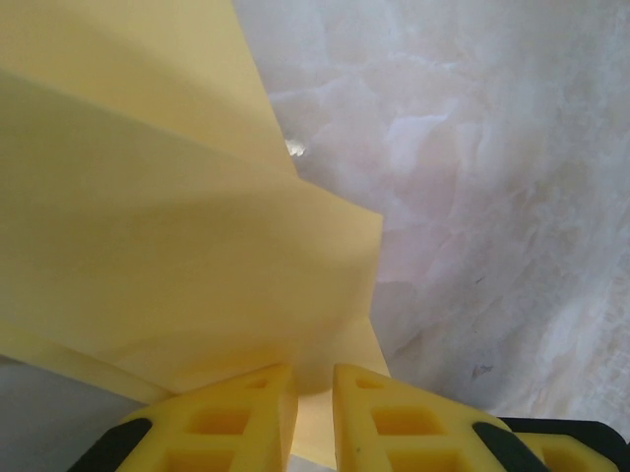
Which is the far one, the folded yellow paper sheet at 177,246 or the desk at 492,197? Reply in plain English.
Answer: Given the folded yellow paper sheet at 177,246 and the desk at 492,197, the farther one from the lens is the desk.
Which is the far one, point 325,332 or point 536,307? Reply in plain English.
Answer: Given point 325,332 and point 536,307, the farther one from the lens is point 536,307.
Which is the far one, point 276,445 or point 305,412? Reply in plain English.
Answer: Given point 276,445 and point 305,412, the farther one from the lens is point 305,412.
